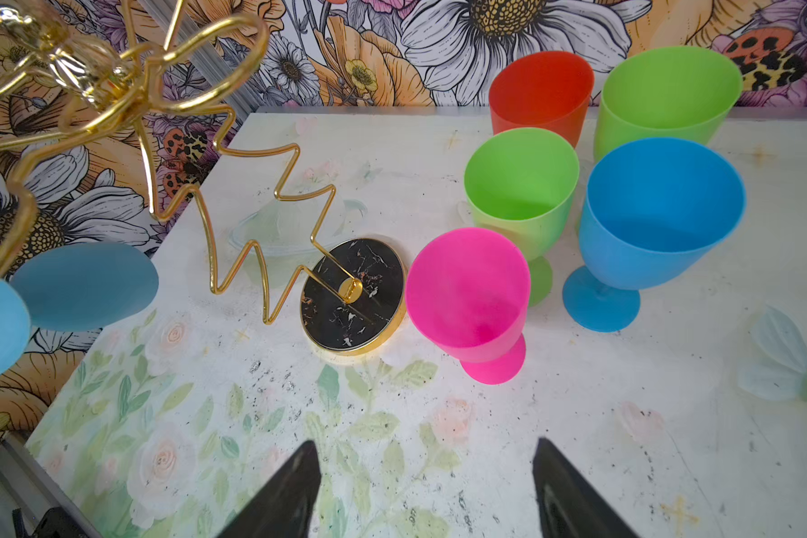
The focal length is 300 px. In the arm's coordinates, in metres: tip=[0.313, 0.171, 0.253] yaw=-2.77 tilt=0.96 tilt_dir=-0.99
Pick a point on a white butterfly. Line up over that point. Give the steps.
White butterfly: at (784, 378)
Where the gripper would land: (491, 446)
Gap right in the image ≈ 0.257 m
Gap up in the image ≈ 0.048 m
Image right, in the arm's axes = (cos(yaw), sin(yaw)) = (cos(-2.77), sin(-2.77)) = (-0.932, -0.363)
Image up, in the arm's axes = (-sin(yaw), cos(yaw)) = (0.363, -0.932)
Move = gap right × image right + gap up × image up = 0.257 × (-0.932, -0.363) + 0.048 × (0.363, -0.932) = (-0.222, -0.138) m
Goal = tip + move = (0.313, 0.171) + (-0.222, -0.138) = (0.091, 0.033) m
Length of the move = √((-0.222)² + (-0.138)²) = 0.261 m
Lined up to begin with (within 0.02 m)? 0.261 ≥ 0.02, so no
